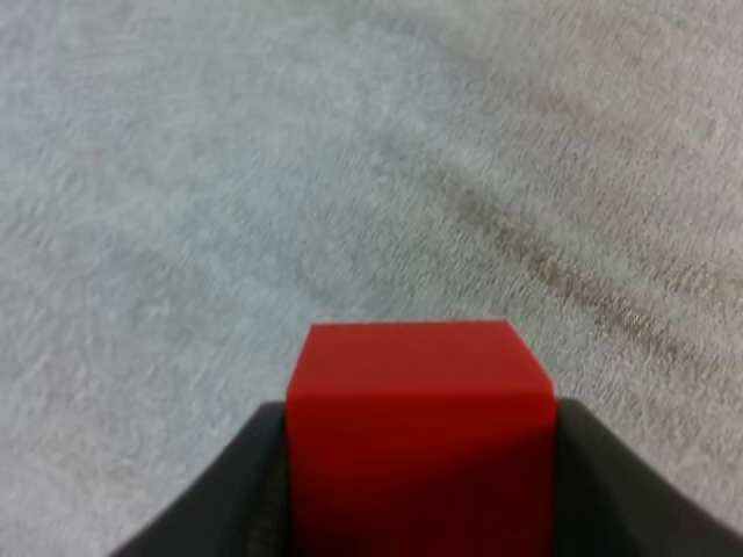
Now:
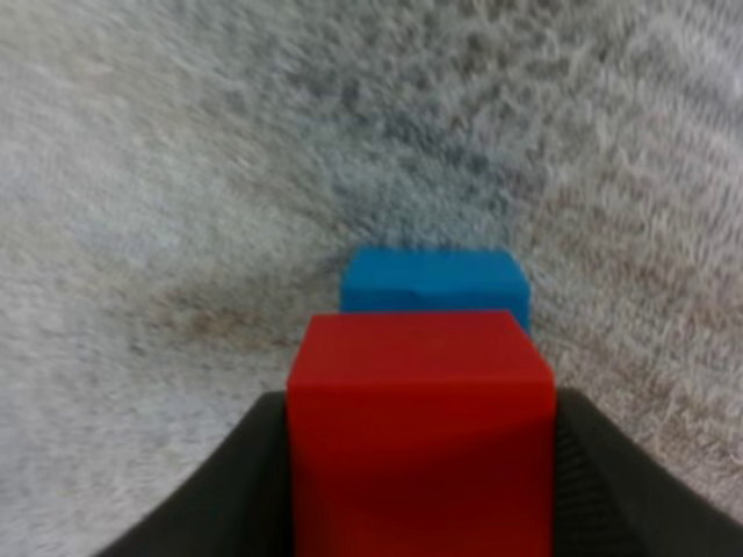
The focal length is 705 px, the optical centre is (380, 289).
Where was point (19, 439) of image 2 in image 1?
out of view
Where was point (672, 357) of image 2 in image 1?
out of view
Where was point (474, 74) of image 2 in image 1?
hidden
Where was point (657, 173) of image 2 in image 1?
hidden
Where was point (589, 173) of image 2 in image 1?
hidden
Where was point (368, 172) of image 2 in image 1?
hidden
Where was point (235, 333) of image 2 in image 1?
out of view
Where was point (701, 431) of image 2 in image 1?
out of view
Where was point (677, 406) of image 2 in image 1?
out of view
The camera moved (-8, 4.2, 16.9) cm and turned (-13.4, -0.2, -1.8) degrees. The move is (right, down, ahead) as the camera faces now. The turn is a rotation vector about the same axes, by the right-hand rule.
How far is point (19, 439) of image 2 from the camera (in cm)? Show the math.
In image 1: out of view, so can't triangulate
Estimated depth ≈ 19.9 cm
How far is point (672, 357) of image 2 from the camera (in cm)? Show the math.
In image 1: out of view, so can't triangulate
Estimated depth ≈ 18.7 cm
